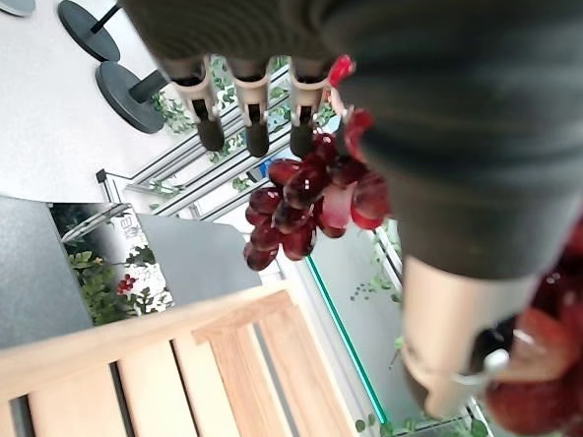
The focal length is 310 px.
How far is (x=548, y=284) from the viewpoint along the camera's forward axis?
0.098m

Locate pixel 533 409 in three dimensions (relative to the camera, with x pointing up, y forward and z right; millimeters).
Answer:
(-61, 94, 77)

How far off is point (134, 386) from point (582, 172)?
1.059 ft

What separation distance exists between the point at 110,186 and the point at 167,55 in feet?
3.793

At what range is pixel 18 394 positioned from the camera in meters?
0.181

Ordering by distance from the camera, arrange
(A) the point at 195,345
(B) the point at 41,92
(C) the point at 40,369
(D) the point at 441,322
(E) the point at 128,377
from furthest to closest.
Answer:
(B) the point at 41,92
(A) the point at 195,345
(E) the point at 128,377
(C) the point at 40,369
(D) the point at 441,322

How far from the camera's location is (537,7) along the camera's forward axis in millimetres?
43

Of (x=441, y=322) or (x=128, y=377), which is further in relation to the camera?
(x=128, y=377)

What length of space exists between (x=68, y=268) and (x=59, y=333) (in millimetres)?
64

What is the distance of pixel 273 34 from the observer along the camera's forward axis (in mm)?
73

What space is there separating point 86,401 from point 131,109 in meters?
1.466

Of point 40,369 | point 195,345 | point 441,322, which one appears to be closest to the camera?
point 441,322

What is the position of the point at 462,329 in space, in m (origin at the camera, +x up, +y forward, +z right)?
(-0.026, 0.071, 0.040)

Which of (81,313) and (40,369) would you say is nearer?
(40,369)

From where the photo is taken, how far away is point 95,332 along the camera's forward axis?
0.519 ft

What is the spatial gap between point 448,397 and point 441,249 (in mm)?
51

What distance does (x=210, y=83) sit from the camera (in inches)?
5.32

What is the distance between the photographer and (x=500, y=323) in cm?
6.9

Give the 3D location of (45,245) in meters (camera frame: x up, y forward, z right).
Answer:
(-0.025, 0.278, -0.221)

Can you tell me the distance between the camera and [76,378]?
226 mm

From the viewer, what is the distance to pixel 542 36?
0.044 m

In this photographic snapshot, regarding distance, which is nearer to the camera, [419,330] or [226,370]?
[419,330]

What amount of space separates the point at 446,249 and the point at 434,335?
2.6 centimetres
